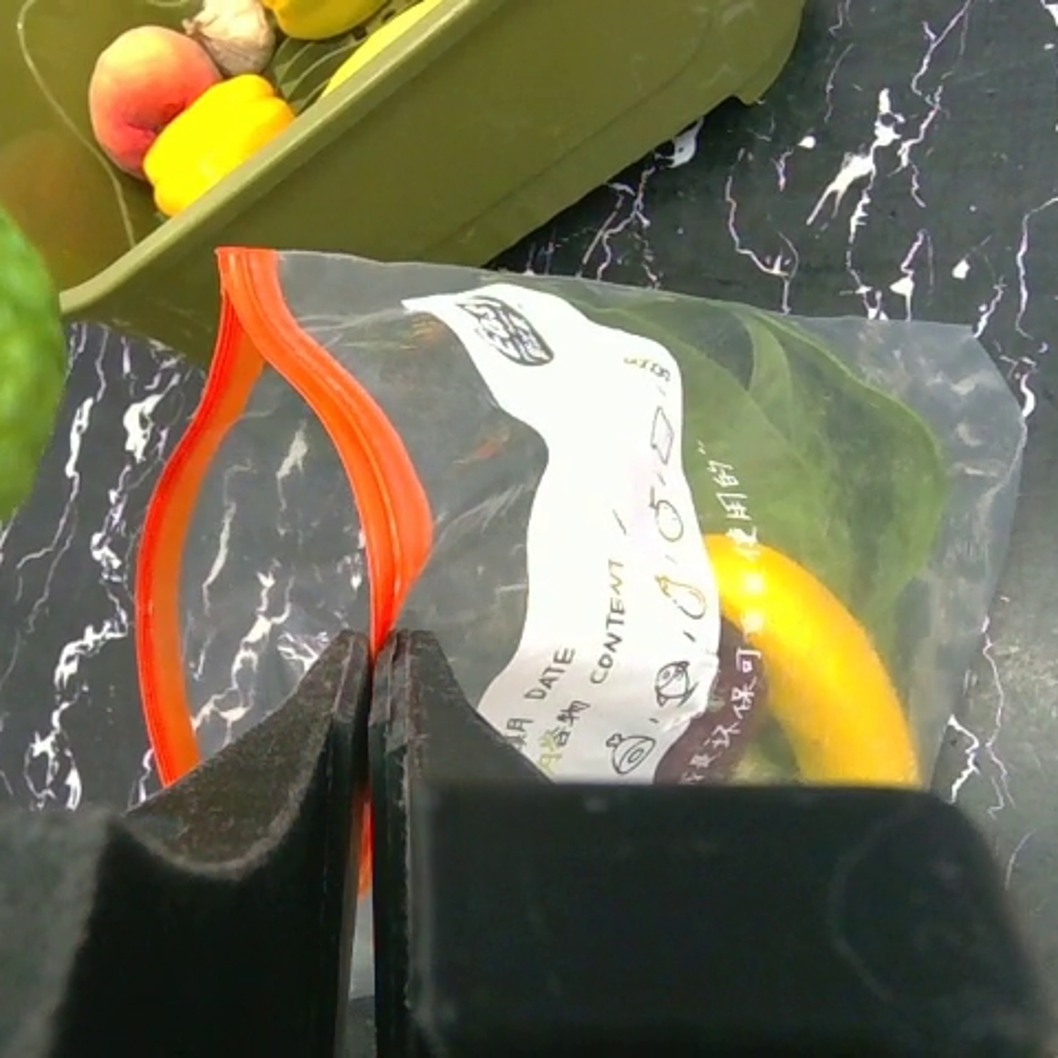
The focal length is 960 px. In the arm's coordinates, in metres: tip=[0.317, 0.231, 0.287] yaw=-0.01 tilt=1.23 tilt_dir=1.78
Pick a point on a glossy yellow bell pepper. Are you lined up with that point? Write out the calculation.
Glossy yellow bell pepper: pixel (217, 133)
Going straight down, the gripper lands at: (755, 749)
Gap right in the picture ≈ -0.207 m
Gap up in the picture ≈ 0.303 m
Picture right, in the arm's axes = (cos(yaw), sin(yaw)) = (cos(-0.01), sin(-0.01)) = (1.000, -0.010)
Picture up, in the arm's axes = (-sin(yaw), cos(yaw)) = (0.010, 1.000)
Move = gap right × picture right + gap up × picture up = -0.207 × (1.000, -0.010) + 0.303 × (0.010, 1.000) = (-0.204, 0.305) m
New position = tip + move = (0.317, 0.231) + (-0.204, 0.305) = (0.113, 0.536) m
Distance to move = √((-0.204)² + 0.305²) = 0.367 m
Lined up (within 0.02 m)? 0.367 ≥ 0.02, so no
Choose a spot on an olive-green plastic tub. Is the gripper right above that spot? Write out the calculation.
Olive-green plastic tub: pixel (527, 93)
Going straight down, the gripper lands at: (755, 749)
Gap right in the picture ≈ -0.033 m
Gap up in the picture ≈ 0.238 m
Picture right, in the arm's axes = (cos(yaw), sin(yaw)) = (cos(-0.01), sin(-0.01)) = (1.000, -0.010)
Picture up, in the arm's axes = (-sin(yaw), cos(yaw)) = (0.010, 1.000)
Move = gap right × picture right + gap up × picture up = -0.033 × (1.000, -0.010) + 0.238 × (0.010, 1.000) = (-0.031, 0.238) m
New position = tip + move = (0.317, 0.231) + (-0.031, 0.238) = (0.286, 0.469) m
Distance to move = √((-0.031)² + 0.238²) = 0.240 m
Lined up (within 0.02 m)? 0.240 ≥ 0.02, so no
